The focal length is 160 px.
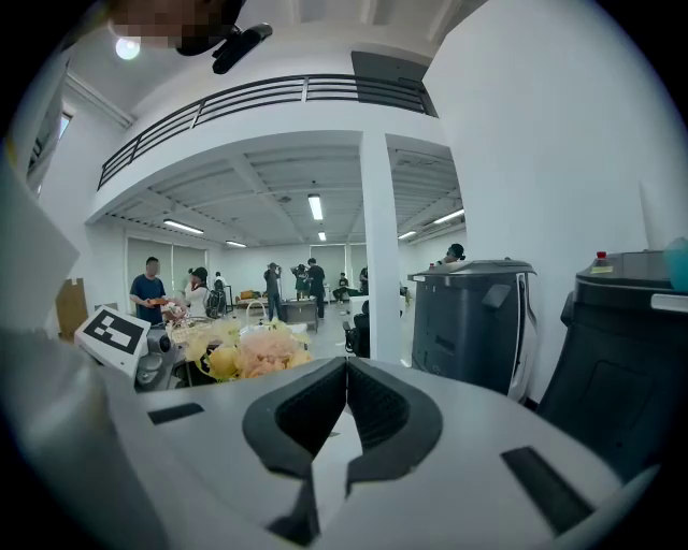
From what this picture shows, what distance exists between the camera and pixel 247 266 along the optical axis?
467.9cm

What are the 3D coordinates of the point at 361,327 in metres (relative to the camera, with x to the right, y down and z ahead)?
(0.151, 0.536, 1.645)

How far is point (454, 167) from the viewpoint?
1.995 m

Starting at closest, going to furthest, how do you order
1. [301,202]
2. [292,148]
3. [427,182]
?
[292,148], [427,182], [301,202]

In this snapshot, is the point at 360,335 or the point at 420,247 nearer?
the point at 360,335

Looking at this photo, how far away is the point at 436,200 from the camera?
3384 mm

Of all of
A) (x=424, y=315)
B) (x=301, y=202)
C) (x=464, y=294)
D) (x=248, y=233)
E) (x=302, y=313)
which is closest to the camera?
(x=464, y=294)

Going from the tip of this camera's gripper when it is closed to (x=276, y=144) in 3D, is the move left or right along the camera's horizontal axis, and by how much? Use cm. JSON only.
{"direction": "left", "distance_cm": 69.8}

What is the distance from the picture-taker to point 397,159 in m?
1.710

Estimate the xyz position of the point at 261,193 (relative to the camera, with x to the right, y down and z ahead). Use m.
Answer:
(-1.396, -1.341, 2.317)

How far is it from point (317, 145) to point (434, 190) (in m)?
2.473

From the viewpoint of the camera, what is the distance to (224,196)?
8.153ft

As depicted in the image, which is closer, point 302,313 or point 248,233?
point 302,313

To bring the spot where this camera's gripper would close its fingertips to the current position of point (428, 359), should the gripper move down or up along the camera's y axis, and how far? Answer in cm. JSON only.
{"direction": "down", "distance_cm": 41.2}

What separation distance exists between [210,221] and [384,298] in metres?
4.775

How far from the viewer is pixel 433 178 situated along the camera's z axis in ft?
7.943

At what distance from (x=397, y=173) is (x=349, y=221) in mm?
2164

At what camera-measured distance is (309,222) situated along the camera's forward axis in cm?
434.9

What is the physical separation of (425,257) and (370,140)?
4.580m

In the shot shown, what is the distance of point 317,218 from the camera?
3479 millimetres

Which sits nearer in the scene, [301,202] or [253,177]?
[253,177]

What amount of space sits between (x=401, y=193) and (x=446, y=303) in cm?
305.4

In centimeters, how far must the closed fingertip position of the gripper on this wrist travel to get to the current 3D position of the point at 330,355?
278.6

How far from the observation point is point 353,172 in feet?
7.668

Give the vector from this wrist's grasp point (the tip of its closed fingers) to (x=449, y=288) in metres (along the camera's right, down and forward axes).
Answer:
(0.463, 0.003, 0.546)

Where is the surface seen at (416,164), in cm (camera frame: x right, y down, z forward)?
(104.8, -168.0, 207.1)

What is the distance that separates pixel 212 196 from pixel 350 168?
2.629 m
